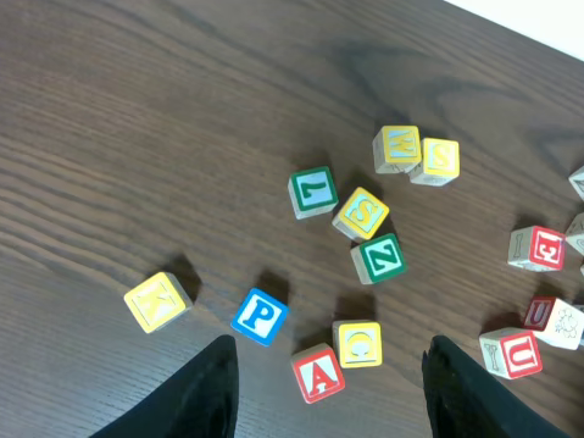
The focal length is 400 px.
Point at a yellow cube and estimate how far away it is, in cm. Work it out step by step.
Position in the image: (365, 211)
Opposite edges: (347, 234), (375, 197)
Apparent size = sqrt((375 - 347)^2 + (234 - 197)^2) = 46 px
Physical size: about 3.5 cm
Depth = focal length * physical size / apparent size = 400 * 3.5 / 46 = 30.4 cm
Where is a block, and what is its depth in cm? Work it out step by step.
Position in the image: (159, 301)
Opposite edges: (144, 281), (170, 319)
Apparent size = sqrt((170 - 144)^2 + (319 - 281)^2) = 46 px
Physical size: about 3.1 cm
Depth = focal length * physical size / apparent size = 400 * 3.1 / 46 = 27.0 cm
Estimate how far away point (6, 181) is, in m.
0.289
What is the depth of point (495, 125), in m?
0.364
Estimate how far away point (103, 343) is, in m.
0.279
